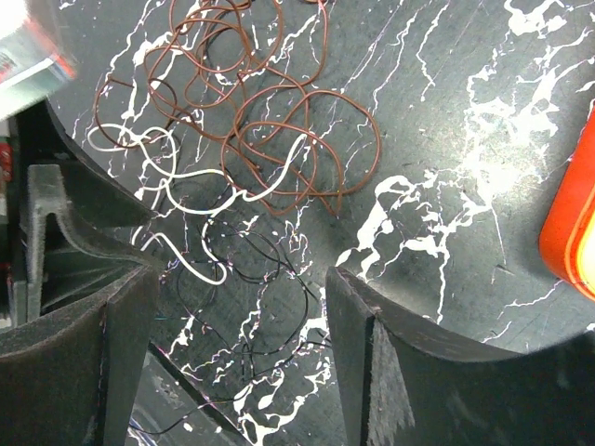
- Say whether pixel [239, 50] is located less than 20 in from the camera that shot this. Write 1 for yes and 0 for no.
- 1
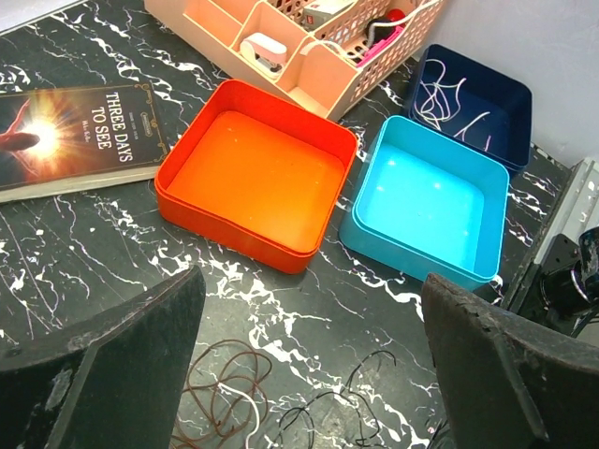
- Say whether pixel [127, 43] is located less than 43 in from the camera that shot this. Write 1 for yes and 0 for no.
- 1
